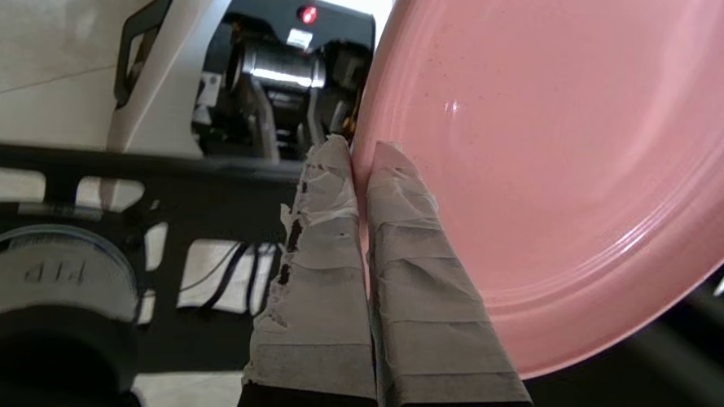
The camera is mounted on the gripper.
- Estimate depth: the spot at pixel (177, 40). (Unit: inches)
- 33.6 in
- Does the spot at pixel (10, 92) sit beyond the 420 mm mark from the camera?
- yes
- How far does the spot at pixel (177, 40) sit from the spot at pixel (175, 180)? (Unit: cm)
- 65.1 cm
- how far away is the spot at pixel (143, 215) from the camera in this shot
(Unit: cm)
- 29.5 cm
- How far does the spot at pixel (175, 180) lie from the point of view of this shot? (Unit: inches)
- 11.5 in
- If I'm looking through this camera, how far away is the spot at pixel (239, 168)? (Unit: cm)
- 32.1 cm
